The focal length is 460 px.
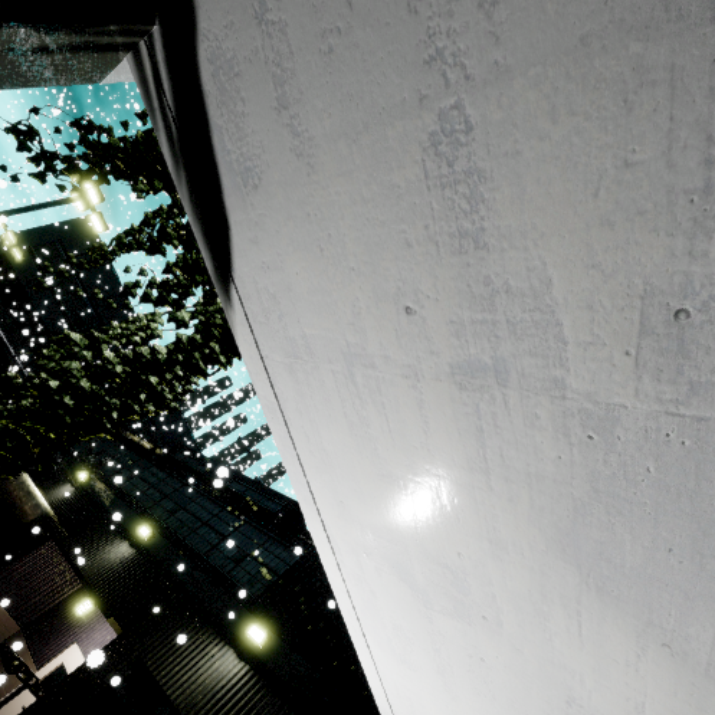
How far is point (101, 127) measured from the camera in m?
2.75

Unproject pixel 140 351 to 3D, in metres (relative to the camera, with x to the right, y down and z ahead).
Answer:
(-1.41, -0.03, 3.04)

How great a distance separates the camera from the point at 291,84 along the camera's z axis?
2.03 metres

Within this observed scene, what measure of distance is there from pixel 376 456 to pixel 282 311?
41.2 inches

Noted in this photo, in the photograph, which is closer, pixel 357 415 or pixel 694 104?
pixel 694 104

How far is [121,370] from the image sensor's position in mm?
2995

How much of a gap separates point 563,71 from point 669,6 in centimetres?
26

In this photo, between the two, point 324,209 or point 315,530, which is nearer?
point 324,209

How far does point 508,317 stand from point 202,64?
1930 millimetres

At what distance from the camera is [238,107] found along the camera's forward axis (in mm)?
2317

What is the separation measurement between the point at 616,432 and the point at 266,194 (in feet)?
6.43

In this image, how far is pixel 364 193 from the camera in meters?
1.99

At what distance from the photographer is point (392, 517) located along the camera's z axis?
2958mm

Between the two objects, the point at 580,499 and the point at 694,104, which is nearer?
the point at 694,104

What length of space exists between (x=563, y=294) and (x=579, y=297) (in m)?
0.05

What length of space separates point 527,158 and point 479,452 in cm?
127

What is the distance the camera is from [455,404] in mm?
2137

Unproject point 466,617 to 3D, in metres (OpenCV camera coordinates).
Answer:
(0.71, 1.70, 2.86)

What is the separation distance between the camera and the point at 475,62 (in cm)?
148

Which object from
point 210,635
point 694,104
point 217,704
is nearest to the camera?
point 694,104

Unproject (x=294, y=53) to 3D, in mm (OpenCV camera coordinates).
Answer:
(-251, -1207, 1951)

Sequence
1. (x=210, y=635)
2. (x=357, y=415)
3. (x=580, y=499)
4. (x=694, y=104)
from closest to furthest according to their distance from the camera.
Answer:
(x=694, y=104), (x=580, y=499), (x=357, y=415), (x=210, y=635)

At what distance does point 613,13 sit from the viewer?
1.20 meters
